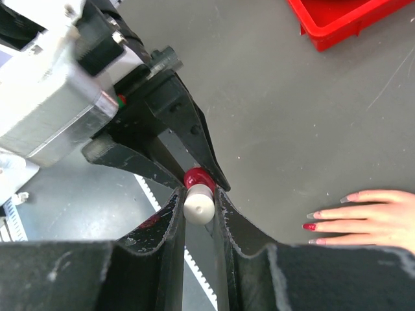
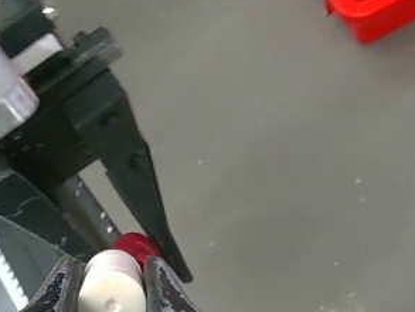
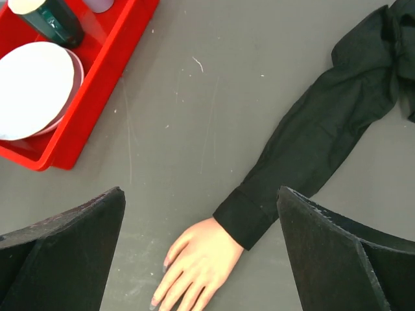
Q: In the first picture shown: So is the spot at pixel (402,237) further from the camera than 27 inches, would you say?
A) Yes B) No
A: B
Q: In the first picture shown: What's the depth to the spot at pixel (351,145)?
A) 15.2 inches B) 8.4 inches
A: A
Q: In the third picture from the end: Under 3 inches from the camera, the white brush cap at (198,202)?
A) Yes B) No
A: B
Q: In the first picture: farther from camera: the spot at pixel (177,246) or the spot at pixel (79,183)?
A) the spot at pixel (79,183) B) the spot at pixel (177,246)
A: A
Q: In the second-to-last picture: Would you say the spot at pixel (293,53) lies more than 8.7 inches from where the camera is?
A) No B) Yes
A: B
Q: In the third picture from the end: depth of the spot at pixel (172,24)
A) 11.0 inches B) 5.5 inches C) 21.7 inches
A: C
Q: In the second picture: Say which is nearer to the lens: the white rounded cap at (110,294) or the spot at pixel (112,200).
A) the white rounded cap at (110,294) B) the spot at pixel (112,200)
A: A
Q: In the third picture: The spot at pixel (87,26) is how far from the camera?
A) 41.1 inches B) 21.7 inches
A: B
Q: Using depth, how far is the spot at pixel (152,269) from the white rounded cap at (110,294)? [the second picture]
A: 0.8 inches
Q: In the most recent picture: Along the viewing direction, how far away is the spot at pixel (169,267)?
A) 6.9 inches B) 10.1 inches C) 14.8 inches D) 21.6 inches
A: C
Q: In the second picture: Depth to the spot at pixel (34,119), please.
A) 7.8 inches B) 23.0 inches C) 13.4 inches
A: A
